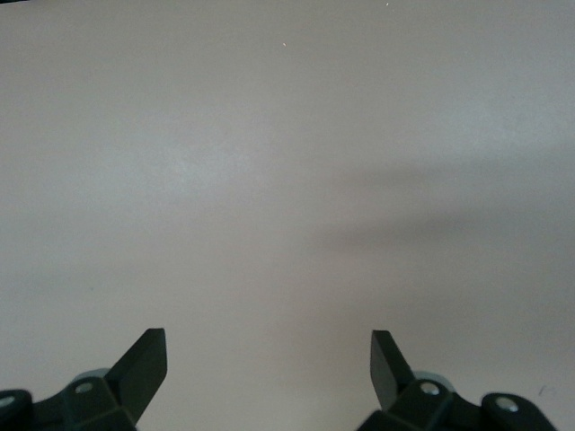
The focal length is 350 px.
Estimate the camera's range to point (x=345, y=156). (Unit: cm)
Maybe 51.8 centimeters.
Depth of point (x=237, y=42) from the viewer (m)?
Point (x=237, y=42) sits about 0.507 meters away.
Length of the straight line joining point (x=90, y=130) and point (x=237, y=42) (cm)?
My estimate is 26.5 centimeters.
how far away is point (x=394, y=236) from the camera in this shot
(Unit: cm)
Looks like 53.1 centimeters.
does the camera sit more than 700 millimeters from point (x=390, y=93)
No.
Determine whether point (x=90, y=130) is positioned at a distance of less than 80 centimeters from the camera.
Yes.
